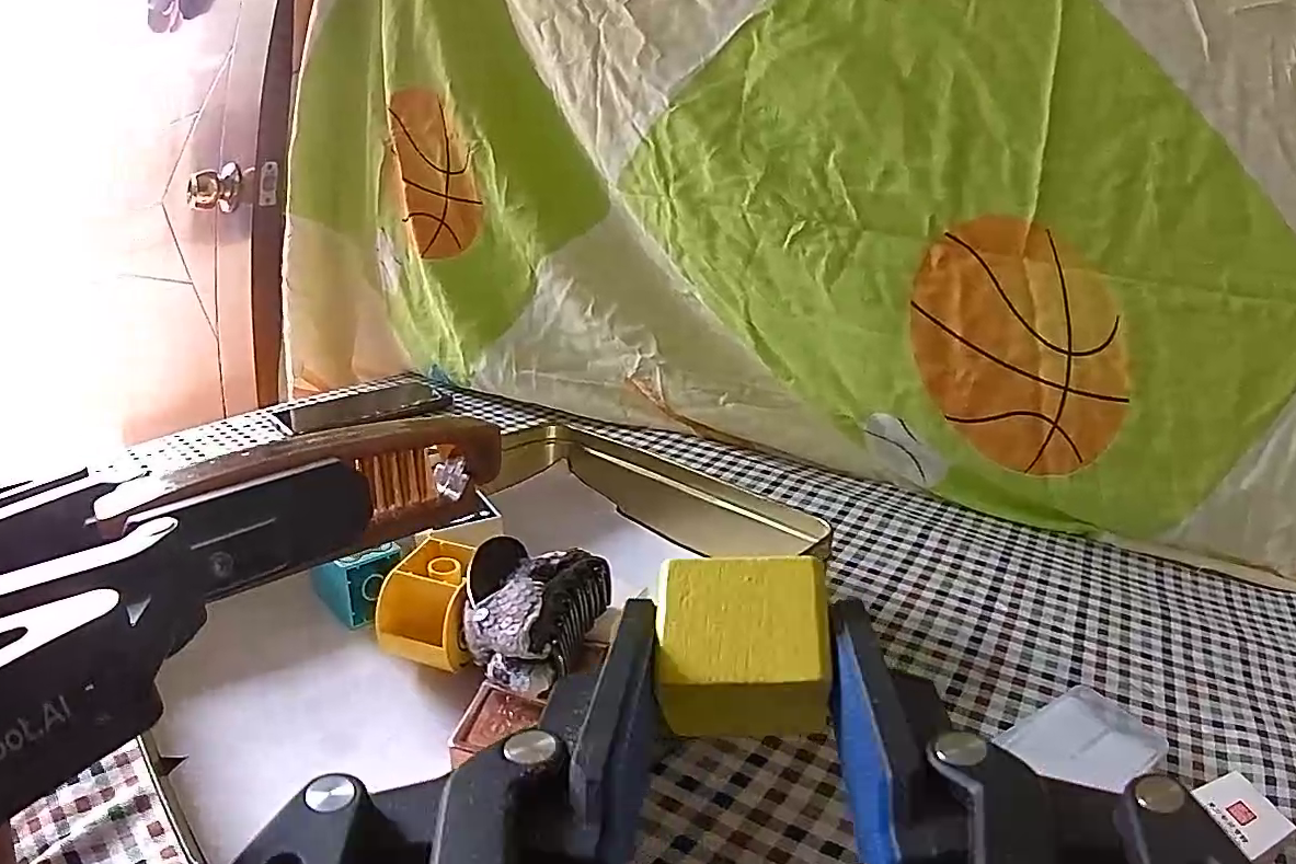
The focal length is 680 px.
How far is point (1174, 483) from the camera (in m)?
0.373
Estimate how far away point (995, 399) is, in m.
0.407
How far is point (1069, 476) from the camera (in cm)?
40.2
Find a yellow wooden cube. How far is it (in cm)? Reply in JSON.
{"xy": [740, 622], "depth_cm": 10.8}
